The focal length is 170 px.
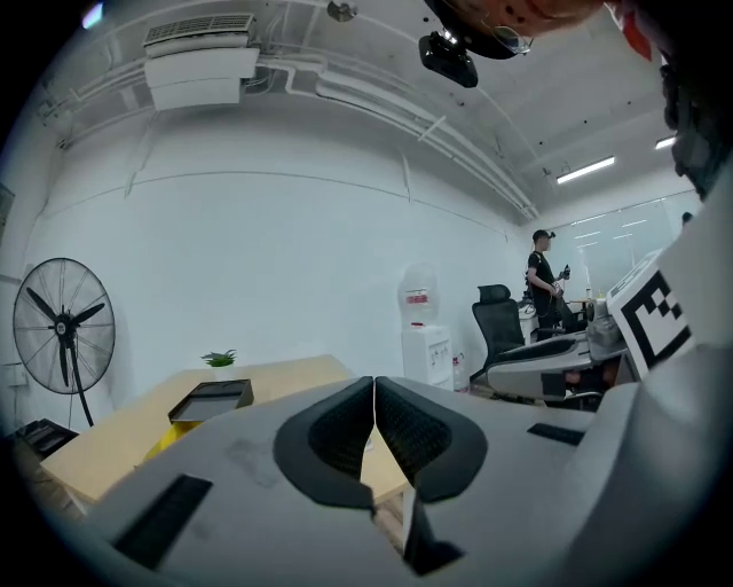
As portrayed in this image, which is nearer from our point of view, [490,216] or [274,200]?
[274,200]

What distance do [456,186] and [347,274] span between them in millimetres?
2216

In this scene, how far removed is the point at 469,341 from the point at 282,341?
1.922 metres

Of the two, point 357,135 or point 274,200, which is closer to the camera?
point 274,200

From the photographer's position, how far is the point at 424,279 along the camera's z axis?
4.213ft

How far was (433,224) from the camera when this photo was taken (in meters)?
1.777

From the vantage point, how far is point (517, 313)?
1.305m

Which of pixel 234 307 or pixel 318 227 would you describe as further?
pixel 318 227

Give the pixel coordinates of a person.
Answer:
(541, 269)

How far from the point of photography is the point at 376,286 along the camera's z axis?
4.458 ft

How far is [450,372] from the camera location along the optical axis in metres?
1.255

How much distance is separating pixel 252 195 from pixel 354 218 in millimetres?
790

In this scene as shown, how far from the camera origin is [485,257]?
2245 mm

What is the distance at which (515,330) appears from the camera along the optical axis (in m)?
1.244

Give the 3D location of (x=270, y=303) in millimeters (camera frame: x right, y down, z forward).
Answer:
(-636, 65, 1001)

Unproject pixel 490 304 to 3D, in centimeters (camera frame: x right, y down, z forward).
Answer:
(103.4, 10.0, 133.8)

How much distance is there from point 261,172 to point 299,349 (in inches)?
52.22

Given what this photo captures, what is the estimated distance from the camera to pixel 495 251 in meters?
2.457
